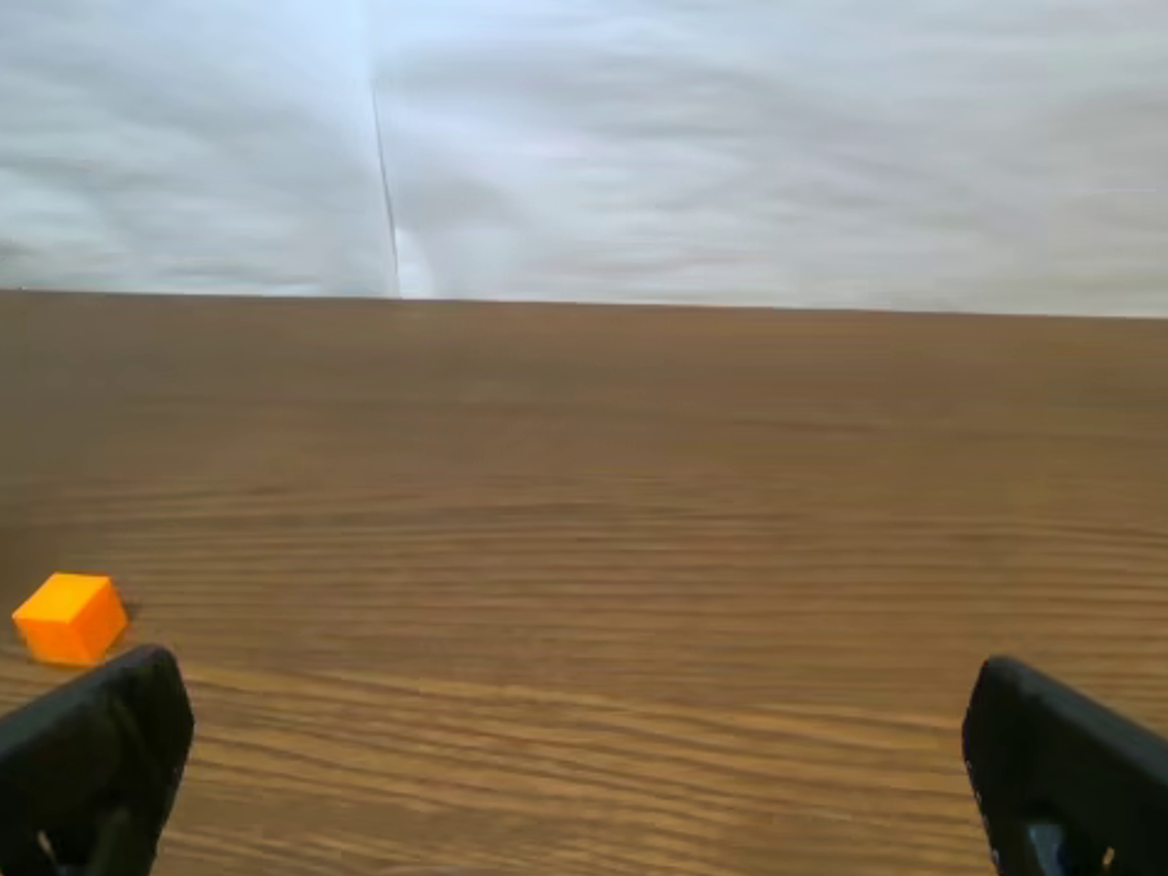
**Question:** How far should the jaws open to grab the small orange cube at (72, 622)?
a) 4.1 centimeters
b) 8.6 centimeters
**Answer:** a) 4.1 centimeters

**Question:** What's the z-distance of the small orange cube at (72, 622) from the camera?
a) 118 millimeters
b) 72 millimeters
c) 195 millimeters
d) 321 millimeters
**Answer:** d) 321 millimeters

